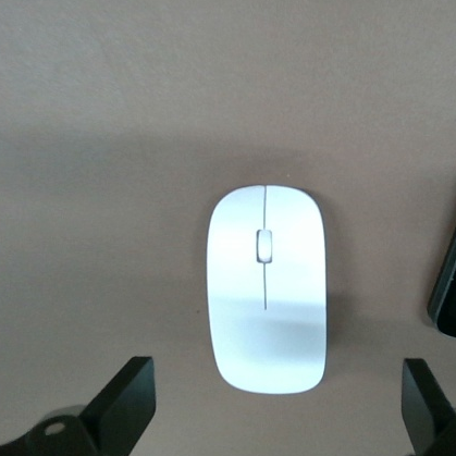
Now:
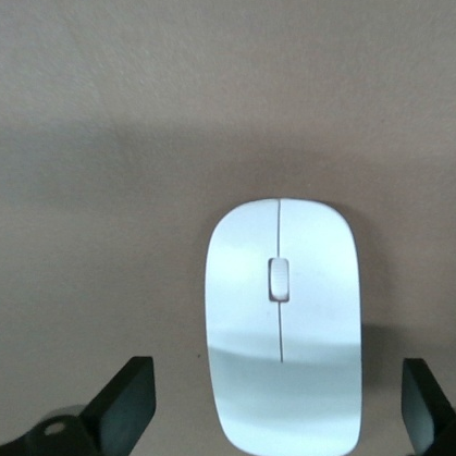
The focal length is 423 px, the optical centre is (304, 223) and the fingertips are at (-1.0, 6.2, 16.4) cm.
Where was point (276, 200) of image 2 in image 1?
[263, 186]
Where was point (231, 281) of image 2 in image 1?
[227, 248]
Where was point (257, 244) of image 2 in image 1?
[248, 219]
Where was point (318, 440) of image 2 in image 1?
[291, 378]
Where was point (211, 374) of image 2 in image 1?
[210, 322]
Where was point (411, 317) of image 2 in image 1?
[366, 279]
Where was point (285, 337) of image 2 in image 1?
[268, 290]
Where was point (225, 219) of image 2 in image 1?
[223, 200]
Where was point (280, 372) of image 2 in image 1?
[263, 320]
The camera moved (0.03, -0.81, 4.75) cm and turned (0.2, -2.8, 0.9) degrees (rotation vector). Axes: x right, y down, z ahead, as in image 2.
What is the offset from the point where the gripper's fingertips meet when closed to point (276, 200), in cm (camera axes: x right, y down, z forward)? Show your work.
In image 1: (263, 186)
Lens distortion: small
Corrected for the turn = (263, 186) rotated by (-0.2, 2.8, -0.9) degrees = (283, 188)
Disparity in y = 188 - 200 = -12 px
Pixels from centre = 188 - 223 = -35 px
Depth = (focal length · move down - pixels from centre · move ahead) / disparity = (423 · (-0.81) - (-35) · 4.75) / (-12) = (-342.63 - (-166.25)) / (-12) = -176.38 / (-12) = 14.7 cm
Right of the camera = (x - centre x) · depth / focal length = (276 - 304) · 14.7 / 423 = -1.0 cm
Down from the camera = (y - centre y) · depth / focal length = (200 - 223) · 14.7 / 423 = -0.8 cm
Offset = (right, down, depth) - fingertips = (-1.0, -0.8, 14.7) - (-1.0, 6.2, 16.4) = (0.0, -7.0, -1.7) cm
Would the fingertips close on that exact spot? no
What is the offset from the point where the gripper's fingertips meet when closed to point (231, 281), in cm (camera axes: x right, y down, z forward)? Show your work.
In image 1: (227, 248)
Lens distortion: small
Corrected for the turn = (227, 248) rotated by (-0.2, 2.8, -0.9) degrees = (249, 250)
Disparity in y = 250 - 281 = -31 px
Pixels from centre = 250 - 223 = 27 px
Depth = (focal length · move down - pixels from centre · move ahead) / disparity = (423 · (-0.81) - 27 · 4.75) / (-31) = (-342.63 - 128.25) / (-31) = -470.88 / (-31) = 15.2 cm
Right of the camera = (x - centre x) · depth / focal length = (231 - 304) · 15.2 / 423 = -2.6 cm
Down from the camera = (y - centre y) · depth / focal length = (281 - 223) · 15.2 / 423 = 2.1 cm
Offset = (right, down, depth) - fingertips = (-2.6, 2.1, 15.2) - (-1.0, 6.2, 16.4) = (-1.6, -4.1, -1.2) cm
Would the fingertips close on that exact spot? no
